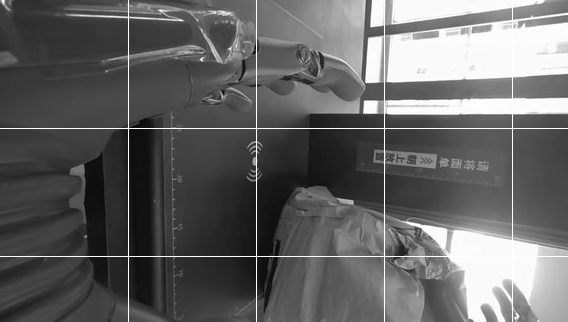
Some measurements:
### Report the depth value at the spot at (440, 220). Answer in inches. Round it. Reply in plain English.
Around 14 inches.

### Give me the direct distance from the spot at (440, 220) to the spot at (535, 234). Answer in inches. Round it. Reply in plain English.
That's roughly 4 inches.

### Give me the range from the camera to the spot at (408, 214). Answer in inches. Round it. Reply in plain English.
Looks like 15 inches.

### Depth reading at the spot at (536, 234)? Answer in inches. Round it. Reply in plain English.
Approximately 12 inches.

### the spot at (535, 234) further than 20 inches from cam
no

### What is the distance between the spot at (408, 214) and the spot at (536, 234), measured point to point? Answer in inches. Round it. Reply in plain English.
About 5 inches.

